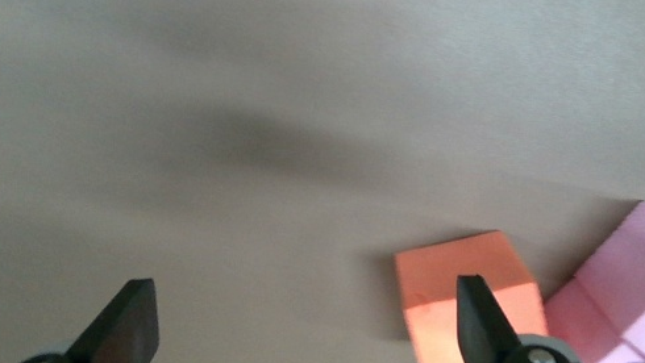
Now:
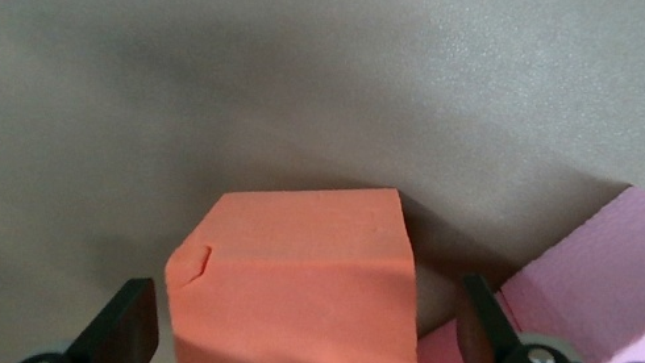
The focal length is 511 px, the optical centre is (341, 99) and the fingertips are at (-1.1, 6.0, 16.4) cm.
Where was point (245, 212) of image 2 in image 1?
[417, 265]
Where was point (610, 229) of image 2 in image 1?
[628, 237]
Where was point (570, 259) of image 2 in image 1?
[602, 266]
